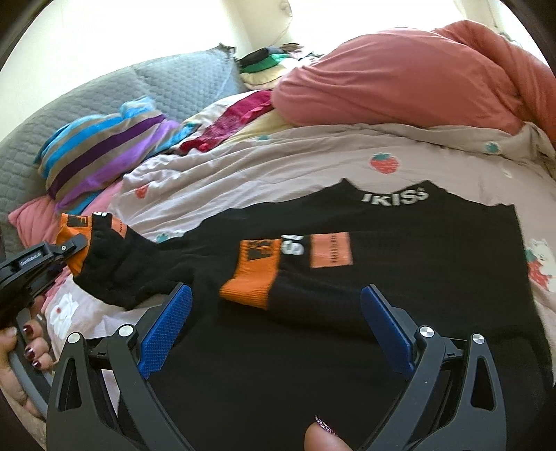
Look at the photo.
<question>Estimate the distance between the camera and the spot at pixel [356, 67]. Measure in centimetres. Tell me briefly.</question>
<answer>Roughly 35.4 centimeters.</answer>
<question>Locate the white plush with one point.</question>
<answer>I don't see any white plush in this image.</answer>
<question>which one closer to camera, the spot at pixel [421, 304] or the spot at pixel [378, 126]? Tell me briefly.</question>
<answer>The closer one is the spot at pixel [421, 304].</answer>
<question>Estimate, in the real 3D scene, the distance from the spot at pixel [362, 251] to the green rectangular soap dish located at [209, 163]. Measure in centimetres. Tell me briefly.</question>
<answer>I can't spot any green rectangular soap dish.</answer>
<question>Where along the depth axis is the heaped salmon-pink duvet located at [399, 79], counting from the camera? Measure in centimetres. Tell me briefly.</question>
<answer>I'd say 30.7 centimeters.</answer>
